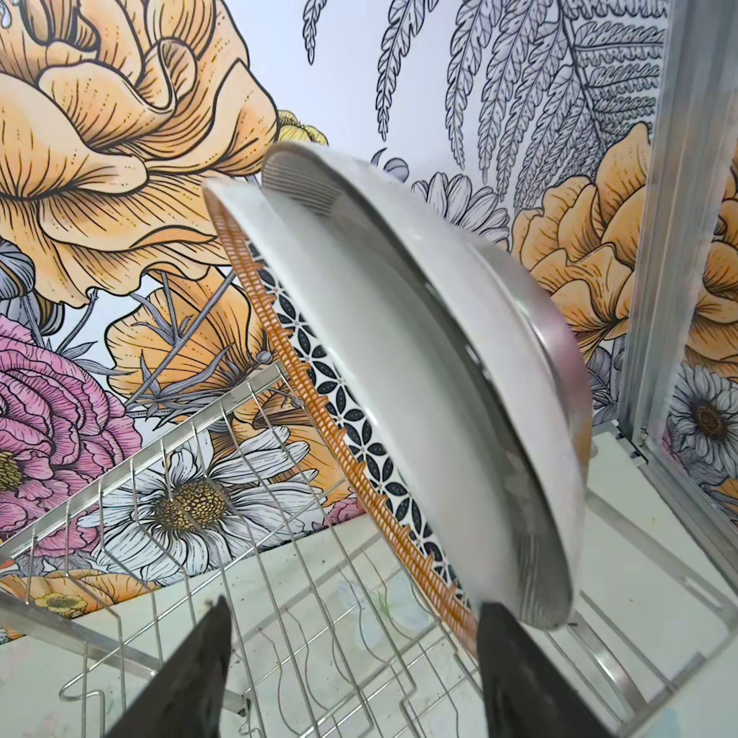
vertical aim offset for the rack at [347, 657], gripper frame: Down 37 centimetres.
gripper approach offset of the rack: 23 centimetres.
